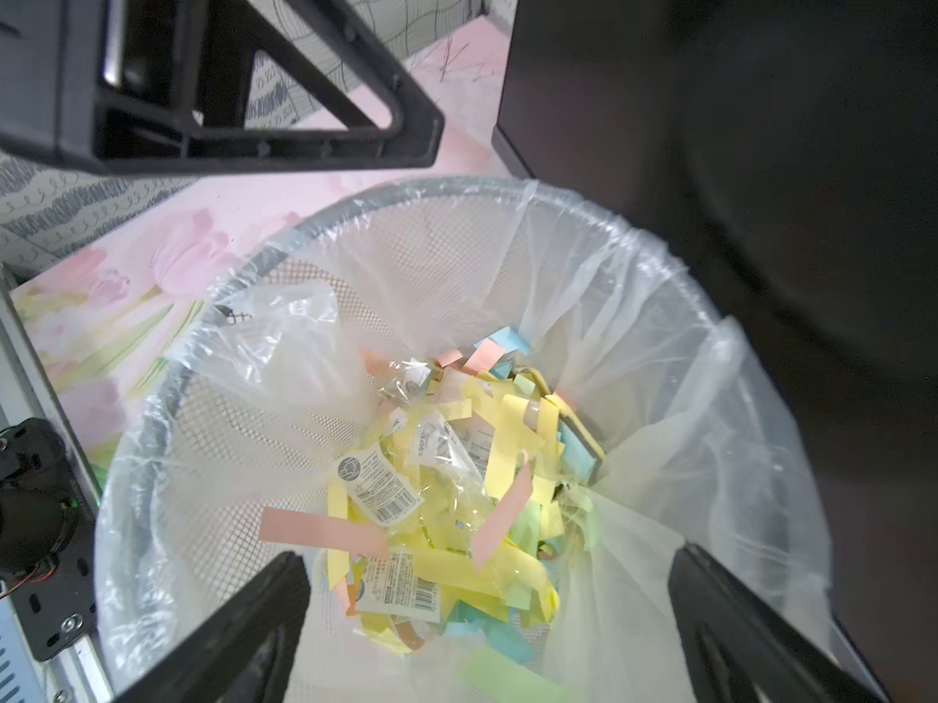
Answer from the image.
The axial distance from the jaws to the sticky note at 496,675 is 36 mm.
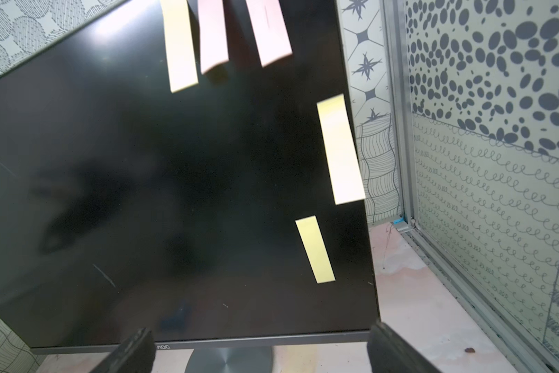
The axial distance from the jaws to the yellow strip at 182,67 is 108 mm.
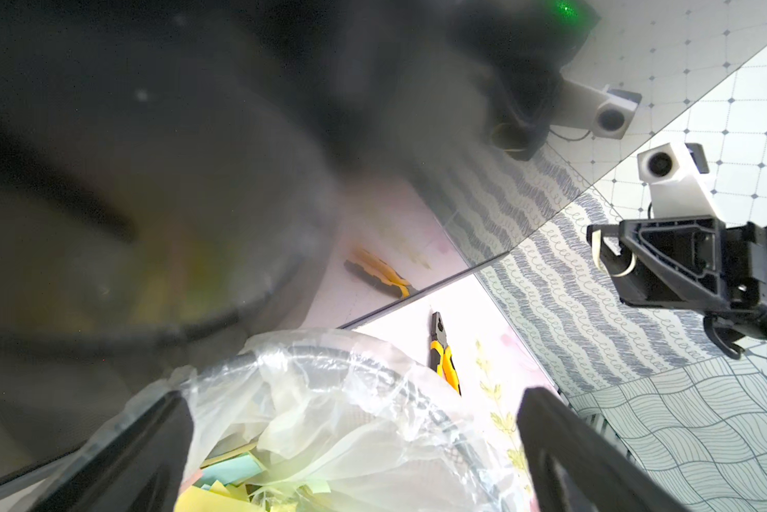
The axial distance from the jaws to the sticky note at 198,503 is 67 mm.
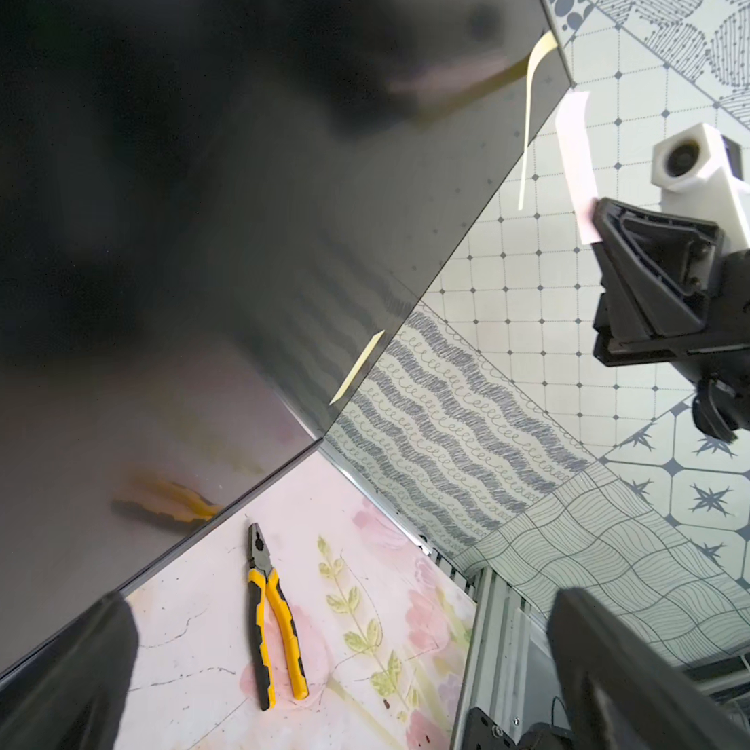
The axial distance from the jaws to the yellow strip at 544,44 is 187 mm.
